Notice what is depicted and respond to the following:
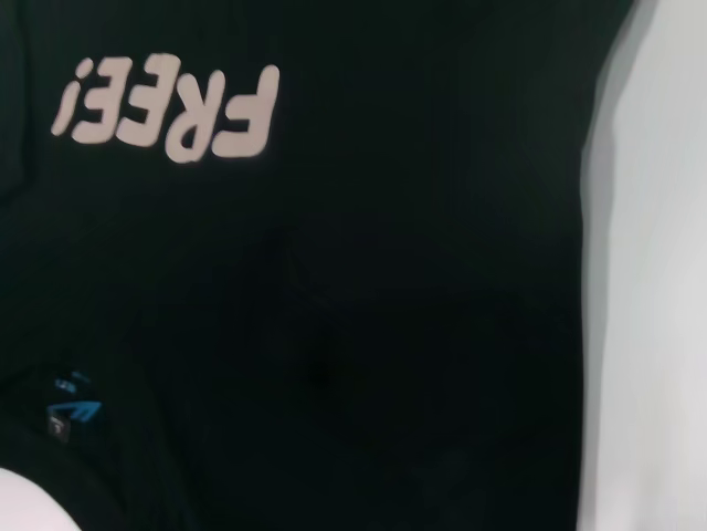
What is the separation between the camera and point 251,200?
320 millimetres

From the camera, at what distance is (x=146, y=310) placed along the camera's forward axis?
337mm

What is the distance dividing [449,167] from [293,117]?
0.292 feet

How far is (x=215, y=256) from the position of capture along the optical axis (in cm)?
32.2

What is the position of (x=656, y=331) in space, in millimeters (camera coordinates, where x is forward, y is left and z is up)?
(218, -96, -21)

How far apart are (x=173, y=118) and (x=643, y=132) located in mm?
238

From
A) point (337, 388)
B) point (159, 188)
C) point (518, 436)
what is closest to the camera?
point (518, 436)

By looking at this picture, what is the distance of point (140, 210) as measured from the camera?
1.171ft

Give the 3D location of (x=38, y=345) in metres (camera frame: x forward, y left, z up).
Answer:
(0.371, 0.177, -0.043)

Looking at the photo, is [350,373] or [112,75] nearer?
[350,373]

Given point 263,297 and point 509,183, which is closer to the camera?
point 509,183

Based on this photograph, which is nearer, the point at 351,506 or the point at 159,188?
the point at 351,506

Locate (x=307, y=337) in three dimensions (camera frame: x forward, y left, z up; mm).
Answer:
(285, 22, -30)

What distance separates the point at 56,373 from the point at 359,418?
0.187 m

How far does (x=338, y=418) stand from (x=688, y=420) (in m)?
0.125

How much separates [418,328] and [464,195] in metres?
0.055

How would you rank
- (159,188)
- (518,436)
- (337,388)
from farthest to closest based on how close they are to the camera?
(159,188)
(337,388)
(518,436)

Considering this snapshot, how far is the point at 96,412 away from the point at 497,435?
0.677 ft

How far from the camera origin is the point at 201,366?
31.0 centimetres

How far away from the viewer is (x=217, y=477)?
0.953 ft

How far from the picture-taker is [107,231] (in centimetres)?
36.7

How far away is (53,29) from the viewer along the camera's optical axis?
0.445 meters

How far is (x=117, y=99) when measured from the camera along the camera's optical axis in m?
0.391
